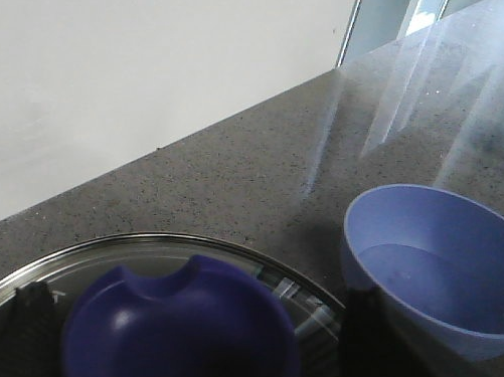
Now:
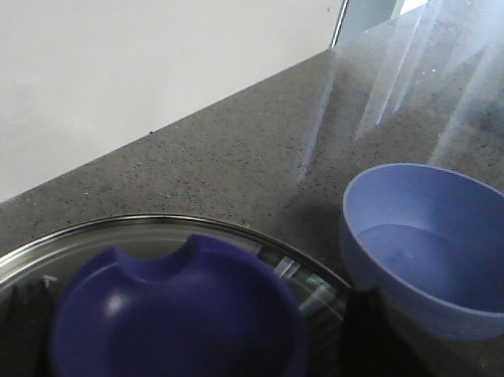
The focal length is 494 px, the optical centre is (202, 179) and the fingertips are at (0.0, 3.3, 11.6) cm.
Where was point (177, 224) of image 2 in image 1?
[180, 243]
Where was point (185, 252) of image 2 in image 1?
[187, 272]
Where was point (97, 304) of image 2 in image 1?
[105, 319]
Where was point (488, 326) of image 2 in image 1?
[486, 347]
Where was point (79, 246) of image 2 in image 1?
[89, 262]
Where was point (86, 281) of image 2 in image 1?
[94, 298]
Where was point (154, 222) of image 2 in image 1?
[158, 240]
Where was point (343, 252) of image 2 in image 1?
[344, 271]
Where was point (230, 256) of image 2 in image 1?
[230, 276]
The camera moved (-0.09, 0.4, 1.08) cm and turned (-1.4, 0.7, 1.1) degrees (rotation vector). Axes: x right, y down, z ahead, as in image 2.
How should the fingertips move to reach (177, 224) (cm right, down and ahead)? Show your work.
Match in image 1: (180, 243)
Lens distortion: small
Without the rotation = (180, 243) rotated by (1.4, -0.7, -1.1) degrees = (175, 231)
Disparity in y = 231 − 224 = 7 px, too small to triangulate
Estimated depth ≈ 20.7 cm
Right of the camera = (x − centre x) × depth / focal length = (177 − 202) × 20.7 / 494 = -1.0 cm
Down from the camera = (y − centre y) × depth / focal length = (224 − 179) × 20.7 / 494 = 1.9 cm
Offset = (right, down, depth) − fingertips = (-1.0, 1.9, 20.7) − (0.0, 3.3, 11.6) = (-1.0, -1.4, 9.1) cm
Would the fingertips close on that exact spot? no
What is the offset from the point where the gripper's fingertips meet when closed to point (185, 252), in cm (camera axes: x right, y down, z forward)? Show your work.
Match in image 1: (187, 272)
Lens distortion: small
Without the rotation = (187, 272) rotated by (1.4, -0.7, -1.1) degrees = (183, 260)
Disparity in y = 260 − 252 = 8 px, too small to triangulate
Estimated depth ≈ 13.9 cm
Right of the camera = (x − centre x) × depth / focal length = (185 − 202) × 13.9 / 494 = -0.5 cm
Down from the camera = (y − centre y) × depth / focal length = (252 − 179) × 13.9 / 494 = 2.1 cm
Offset = (right, down, depth) − fingertips = (-0.5, 2.1, 13.9) − (0.0, 3.3, 11.6) = (-0.5, -1.2, 2.3) cm
Would the fingertips close on that exact spot? no
